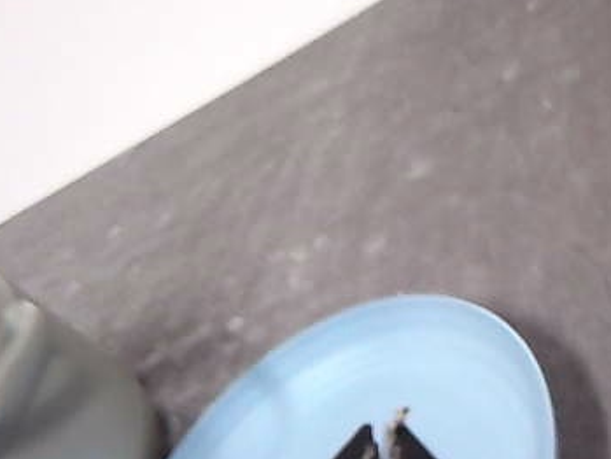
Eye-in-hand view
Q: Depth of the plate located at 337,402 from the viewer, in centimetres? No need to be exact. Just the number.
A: 36
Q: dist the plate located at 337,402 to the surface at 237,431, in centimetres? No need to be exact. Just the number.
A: 5
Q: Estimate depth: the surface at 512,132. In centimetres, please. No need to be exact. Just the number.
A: 44
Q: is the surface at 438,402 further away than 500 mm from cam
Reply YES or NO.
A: NO.
